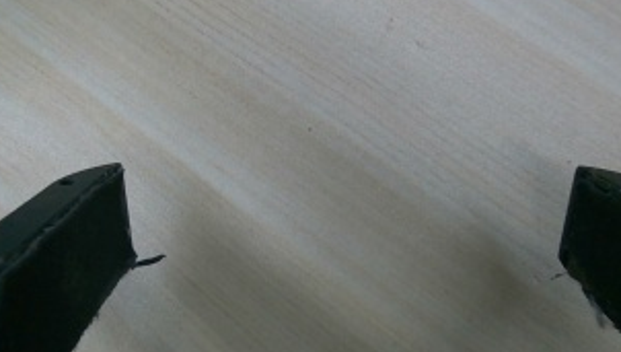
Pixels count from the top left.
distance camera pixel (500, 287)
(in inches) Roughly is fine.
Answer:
Roughly 4 in
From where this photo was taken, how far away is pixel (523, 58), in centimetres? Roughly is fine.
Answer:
Roughly 12 cm
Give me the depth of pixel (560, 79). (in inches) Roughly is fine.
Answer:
Roughly 5 in
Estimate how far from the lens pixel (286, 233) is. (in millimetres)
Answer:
Roughly 116 mm
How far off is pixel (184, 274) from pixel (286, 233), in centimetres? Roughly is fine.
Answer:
Roughly 3 cm
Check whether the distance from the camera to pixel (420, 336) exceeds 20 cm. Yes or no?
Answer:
No
